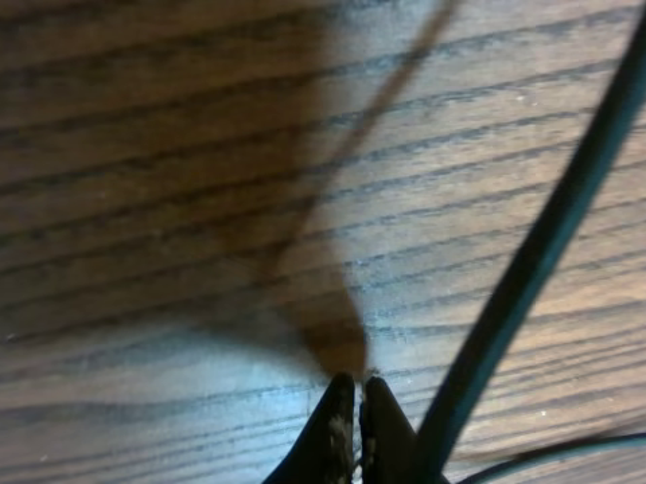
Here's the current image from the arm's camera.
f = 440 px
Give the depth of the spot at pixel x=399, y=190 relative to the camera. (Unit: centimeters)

About 8.1 centimetres.

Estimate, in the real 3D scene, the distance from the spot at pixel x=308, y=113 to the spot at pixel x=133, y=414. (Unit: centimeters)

About 7.2 centimetres.

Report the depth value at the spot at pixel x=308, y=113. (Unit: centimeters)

About 7.2 centimetres.

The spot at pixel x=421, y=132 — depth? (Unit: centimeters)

About 7.7 centimetres.

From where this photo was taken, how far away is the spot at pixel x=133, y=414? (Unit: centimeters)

About 9.5 centimetres.

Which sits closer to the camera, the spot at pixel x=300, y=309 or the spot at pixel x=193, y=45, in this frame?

The spot at pixel x=193, y=45.

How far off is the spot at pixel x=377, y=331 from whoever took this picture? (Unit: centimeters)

About 9.5 centimetres.

